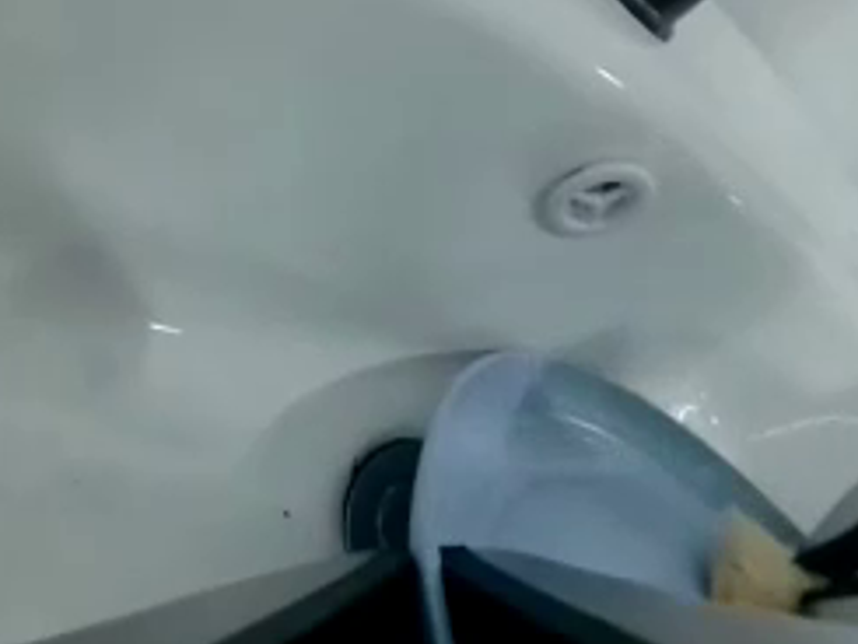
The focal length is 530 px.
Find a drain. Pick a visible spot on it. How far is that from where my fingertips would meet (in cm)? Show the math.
Where the fingertips would meet: pixel (438, 536), depth: about 11.0 cm
Drain: pixel (586, 201), depth: about 13.5 cm
Ahead = object depth - fingertip depth = 13.5 - 11.0 = 2.5 cm
Right of the fingertips: about 4.1 cm
Down from the fingertips: about -7.8 cm
Total distance = sqrt(ahead^2 + right^2 + down^2) = sqrt(2.5^2 + 4.1^2 + (-7.8)^2) = 9.2 cm
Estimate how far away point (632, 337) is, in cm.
20.0
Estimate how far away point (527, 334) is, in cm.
18.1
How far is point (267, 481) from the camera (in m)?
0.137
